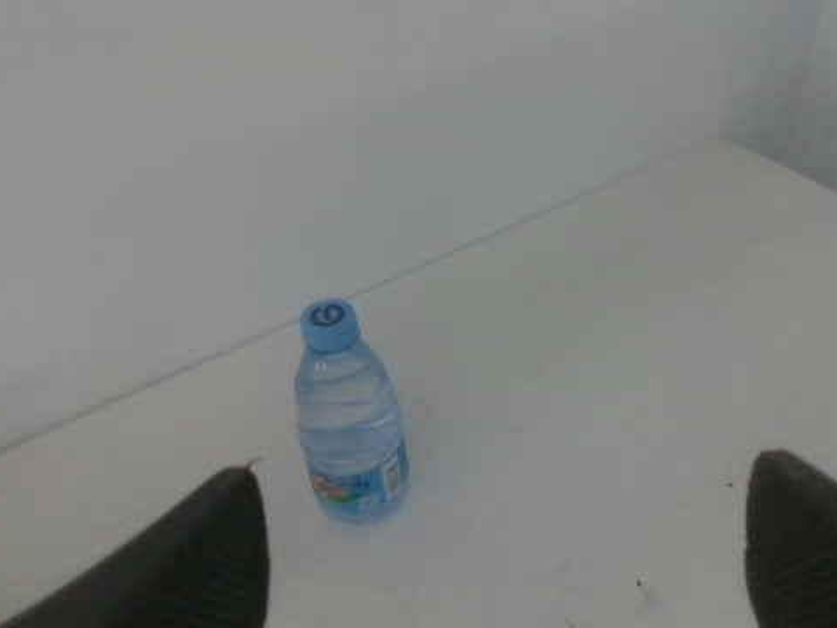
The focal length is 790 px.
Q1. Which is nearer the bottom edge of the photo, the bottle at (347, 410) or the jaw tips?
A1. The jaw tips are closer to the bottom edge than the bottle at (347, 410).

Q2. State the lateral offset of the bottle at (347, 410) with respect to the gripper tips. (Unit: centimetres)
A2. Best guess: 8.2cm to the left.

